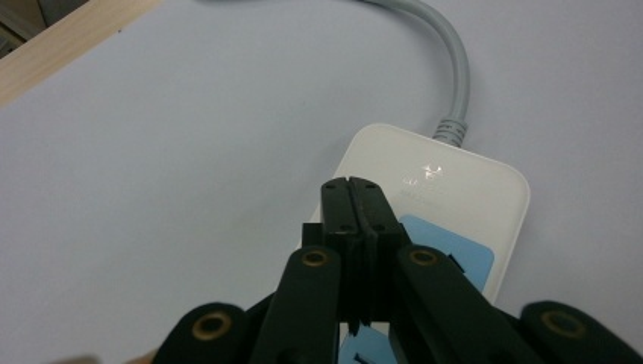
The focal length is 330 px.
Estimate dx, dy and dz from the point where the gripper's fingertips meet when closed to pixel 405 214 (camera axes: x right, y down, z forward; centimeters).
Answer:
(2.2, 0.6, 1.2)

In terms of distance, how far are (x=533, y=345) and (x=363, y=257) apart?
0.120 ft

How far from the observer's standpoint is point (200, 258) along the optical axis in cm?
16.9

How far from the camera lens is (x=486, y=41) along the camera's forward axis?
0.587 feet

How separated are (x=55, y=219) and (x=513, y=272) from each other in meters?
0.251

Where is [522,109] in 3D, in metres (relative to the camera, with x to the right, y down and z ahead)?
(0.100, -0.035, 0.160)

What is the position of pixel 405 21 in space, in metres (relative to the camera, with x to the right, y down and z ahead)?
(0.051, -0.096, 0.196)

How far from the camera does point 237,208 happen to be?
0.175 meters

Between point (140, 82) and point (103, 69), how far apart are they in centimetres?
4.0

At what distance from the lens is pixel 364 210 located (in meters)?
0.089

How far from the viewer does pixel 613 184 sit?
14.0 cm

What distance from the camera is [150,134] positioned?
0.679 feet

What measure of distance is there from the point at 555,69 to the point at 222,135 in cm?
18.2

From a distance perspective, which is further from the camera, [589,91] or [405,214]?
[589,91]

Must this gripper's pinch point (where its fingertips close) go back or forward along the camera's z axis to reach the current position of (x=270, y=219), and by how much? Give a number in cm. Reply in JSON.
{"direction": "forward", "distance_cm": 5.7}

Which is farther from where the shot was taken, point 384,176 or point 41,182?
point 41,182

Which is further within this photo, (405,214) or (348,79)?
(348,79)

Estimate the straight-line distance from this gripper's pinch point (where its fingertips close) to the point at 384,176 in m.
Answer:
0.026

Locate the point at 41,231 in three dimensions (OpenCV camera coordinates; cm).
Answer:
(-16.9, 3.0, 19.8)

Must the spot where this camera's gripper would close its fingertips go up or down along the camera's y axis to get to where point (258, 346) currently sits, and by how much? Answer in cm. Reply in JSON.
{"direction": "down", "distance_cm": 1.8}

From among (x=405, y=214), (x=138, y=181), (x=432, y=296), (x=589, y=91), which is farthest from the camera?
(x=138, y=181)

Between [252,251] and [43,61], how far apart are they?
0.974ft

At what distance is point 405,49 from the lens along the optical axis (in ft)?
0.619

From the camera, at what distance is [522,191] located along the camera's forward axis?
119 mm

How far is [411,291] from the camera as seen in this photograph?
64 mm

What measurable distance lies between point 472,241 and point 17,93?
0.371m

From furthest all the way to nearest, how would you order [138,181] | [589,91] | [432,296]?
[138,181], [589,91], [432,296]
